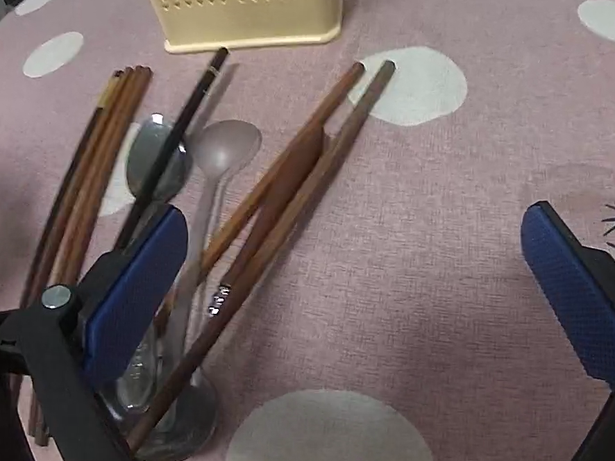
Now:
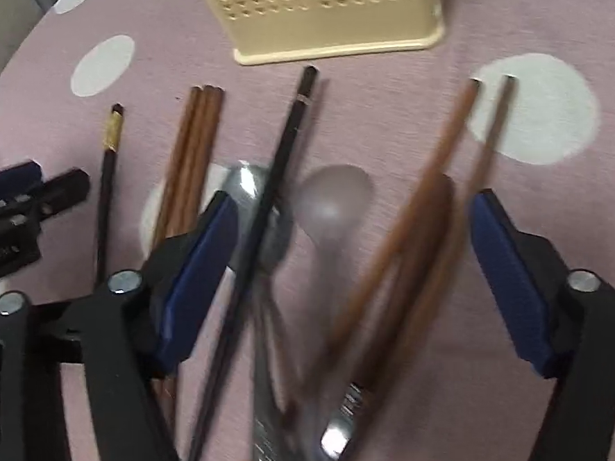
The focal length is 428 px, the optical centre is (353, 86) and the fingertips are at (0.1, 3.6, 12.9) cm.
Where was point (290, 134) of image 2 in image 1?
[198, 94]
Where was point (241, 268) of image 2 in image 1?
[141, 195]
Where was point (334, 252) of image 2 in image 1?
[221, 186]
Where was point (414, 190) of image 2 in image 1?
[292, 140]
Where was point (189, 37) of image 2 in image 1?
[130, 35]
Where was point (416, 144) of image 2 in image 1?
[302, 108]
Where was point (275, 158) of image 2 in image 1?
[183, 110]
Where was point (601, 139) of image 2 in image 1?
[466, 109]
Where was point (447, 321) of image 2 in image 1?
[307, 242]
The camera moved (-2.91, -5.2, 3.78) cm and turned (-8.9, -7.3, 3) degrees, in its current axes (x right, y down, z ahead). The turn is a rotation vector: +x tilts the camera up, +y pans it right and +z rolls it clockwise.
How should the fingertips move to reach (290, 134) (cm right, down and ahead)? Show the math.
In image 1: (198, 94)
Lens distortion: small
Corrected for the turn = (198, 94) rotated by (8.9, 7.3, -3) degrees = (255, 35)
Disparity in y = 35 − 134 = -99 px
Pixels from centre = 35 − 86 = -51 px
Depth = (focal length × move down − pixels from centre × move ahead) / disparity = (428 × (-5.2) − (-51) × 3.78) / (-99) = (-2225.6 − (-192.78)) / (-99) = -2032.82 / (-99) = 20.5 cm
Right of the camera = (x − centre x) × depth / focal length = (290 − 353) × 20.5 / 428 = -3.0 cm
Down from the camera = (y − centre y) × depth / focal length = (134 − 86) × 20.5 / 428 = 2.3 cm
From the fingertips = (right, down, depth) − fingertips = (-3.0, 2.3, 20.5) − (0.1, 3.6, 12.9) = (-3.1, -1.3, 7.6) cm
Would the fingertips close on that exact spot? no
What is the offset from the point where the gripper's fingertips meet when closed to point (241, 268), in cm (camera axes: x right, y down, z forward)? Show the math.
In image 1: (141, 195)
Lens distortion: noticeable, but triangulation still works here
Corrected for the turn = (141, 195) rotated by (8.9, 7.3, -3) degrees = (214, 131)
Disparity in y = 131 − 268 = -137 px
Pixels from centre = 131 − 86 = 45 px
Depth = (focal length × move down − pixels from centre × move ahead) / disparity = (428 × (-5.2) − 45 × 3.78) / (-137) = (-2225.6 − 170.1) / (-137) = -2395.7 / (-137) = 17.5 cm
Right of the camera ≈ -5.0 cm
Down from the camera ≈ 8.1 cm
From the fingertips = (right, down, depth) − fingertips = (-5.0, 8.1, 17.5) − (0.1, 3.6, 12.9) = (-5.1, 4.5, 4.6) cm
Would the fingertips close on that exact spot? no
